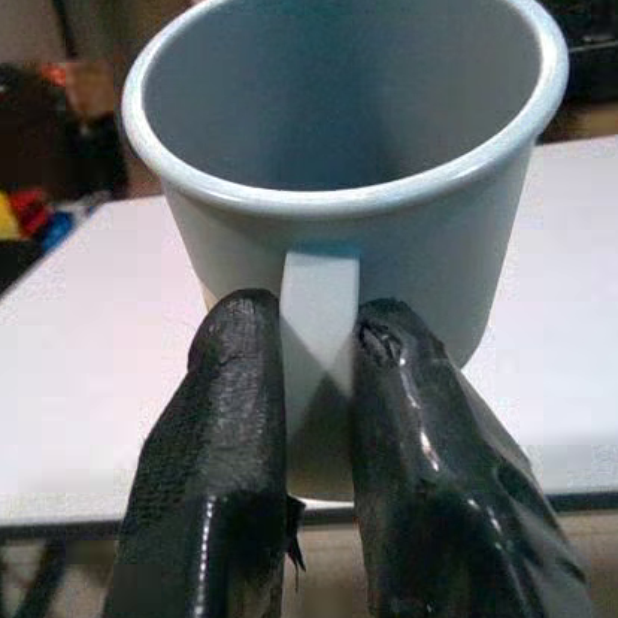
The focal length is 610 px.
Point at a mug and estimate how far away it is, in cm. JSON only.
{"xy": [354, 130], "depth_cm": 15.6}
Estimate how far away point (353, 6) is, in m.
0.129
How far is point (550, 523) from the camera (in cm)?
6.2
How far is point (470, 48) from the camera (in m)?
0.119
